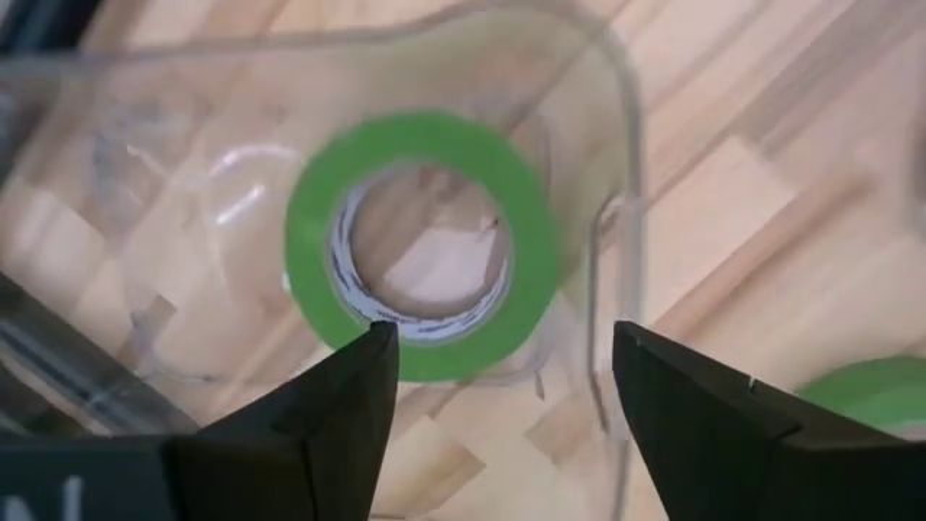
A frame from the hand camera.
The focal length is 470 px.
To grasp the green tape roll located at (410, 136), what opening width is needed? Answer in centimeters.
11.8
